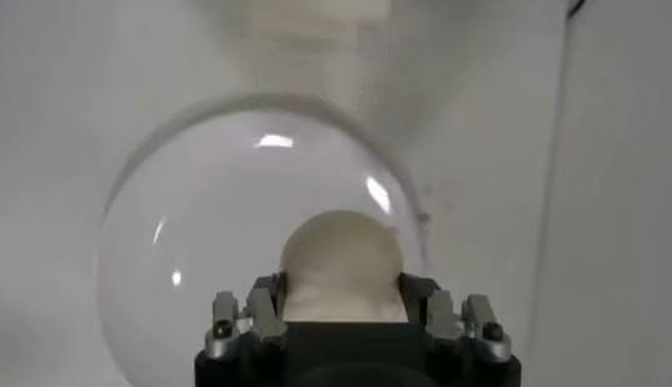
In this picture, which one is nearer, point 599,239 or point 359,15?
point 359,15

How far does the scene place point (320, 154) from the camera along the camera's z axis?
370mm

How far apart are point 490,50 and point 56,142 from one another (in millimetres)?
404

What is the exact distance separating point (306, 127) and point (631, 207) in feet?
1.161

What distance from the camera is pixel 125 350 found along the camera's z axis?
342mm

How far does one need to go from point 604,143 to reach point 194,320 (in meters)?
0.441

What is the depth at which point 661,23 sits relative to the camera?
0.441 metres

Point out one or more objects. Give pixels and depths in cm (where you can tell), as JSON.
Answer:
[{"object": "bun", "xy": [342, 255]}, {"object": "plate", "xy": [183, 269], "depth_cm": 35.2}]

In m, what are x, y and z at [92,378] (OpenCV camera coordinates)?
(-0.207, 0.157, 0.343)

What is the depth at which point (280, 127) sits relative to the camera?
361 mm

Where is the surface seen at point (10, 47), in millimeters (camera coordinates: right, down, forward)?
(-266, -119, 325)

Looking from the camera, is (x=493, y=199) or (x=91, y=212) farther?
(x=493, y=199)

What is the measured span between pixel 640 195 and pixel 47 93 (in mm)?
577

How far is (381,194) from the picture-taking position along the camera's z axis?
1.262 ft

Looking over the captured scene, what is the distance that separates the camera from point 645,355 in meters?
0.450

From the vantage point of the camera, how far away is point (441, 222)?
398mm

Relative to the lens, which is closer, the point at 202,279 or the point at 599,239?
the point at 202,279

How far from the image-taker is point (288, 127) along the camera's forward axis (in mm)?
362
